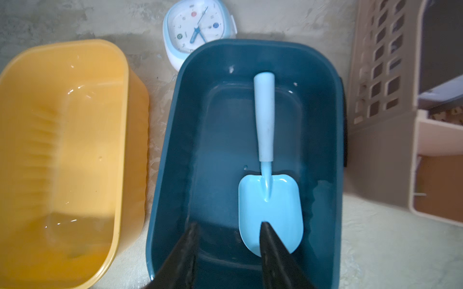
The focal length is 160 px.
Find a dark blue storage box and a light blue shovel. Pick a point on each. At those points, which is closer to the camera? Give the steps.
Dark blue storage box: at (209, 149), depth ≈ 21.8 cm
Light blue shovel: at (269, 201), depth ≈ 19.2 cm
Compare the depths: 19.2 < 21.8
Answer: light blue shovel
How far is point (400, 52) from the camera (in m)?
0.15
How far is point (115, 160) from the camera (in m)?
0.23
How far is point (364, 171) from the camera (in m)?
0.16
